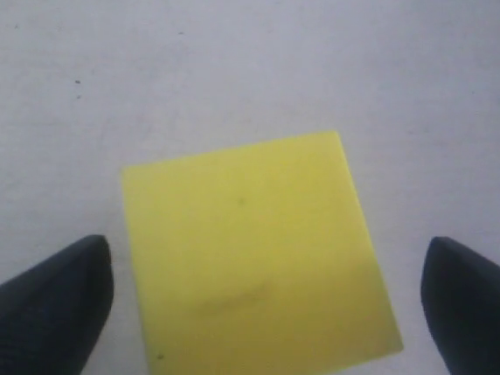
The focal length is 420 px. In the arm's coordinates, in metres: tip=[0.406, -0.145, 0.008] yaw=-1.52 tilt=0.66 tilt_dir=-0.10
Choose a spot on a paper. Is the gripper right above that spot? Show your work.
Paper: at (263, 298)
Going straight down, the gripper lands at: (272, 273)
Offset right in the picture: about -0.004 m
Offset up in the picture: about -0.007 m
Picture right, in the arm's axes = (cos(yaw), sin(yaw)) = (cos(-1.52), sin(-1.52)) = (0.051, -0.999)
Picture up, in the arm's axes = (-sin(yaw), cos(yaw)) = (0.999, 0.051)
Move = offset right * picture right + offset up * picture up = -0.004 * (0.051, -0.999) + (-0.007) * (0.999, 0.051) = (-0.007, 0.004) m
Target = tip + move = (0.406, -0.145) + (-0.007, 0.004) = (0.399, -0.141) m
Length of the move = sqrt((-0.007)^2 + 0.004^2) = 0.008 m
Lined up (within 0.02 m)? 0.008 < 0.02, so yes
